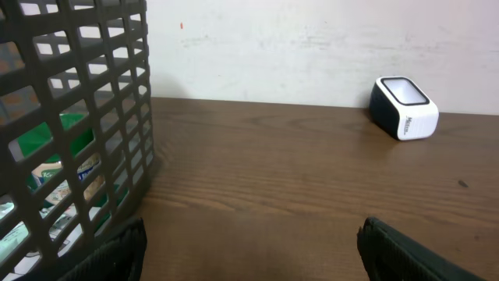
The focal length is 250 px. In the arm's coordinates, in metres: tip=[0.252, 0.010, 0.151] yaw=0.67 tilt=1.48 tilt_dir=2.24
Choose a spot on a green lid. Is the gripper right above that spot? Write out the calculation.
Green lid: at (37, 136)
Where the gripper would land: below the picture
Gap right in the picture ≈ -0.204 m
Gap up in the picture ≈ 0.141 m
Picture right, in the arm's axes = (cos(yaw), sin(yaw)) = (cos(0.67), sin(0.67)) = (0.784, 0.621)
Picture up, in the arm's axes = (-sin(yaw), cos(yaw)) = (-0.621, 0.784)
Move = gap right × picture right + gap up × picture up = -0.204 × (0.784, 0.621) + 0.141 × (-0.621, 0.784) = (-0.247, -0.016) m
Target = tip + move = (0.252, 0.010) + (-0.247, -0.016) = (0.005, -0.006) m
Length of the move = √((-0.247)² + (-0.016)²) = 0.248 m
Lined up (within 0.02 m)? 0.248 ≥ 0.02, so no
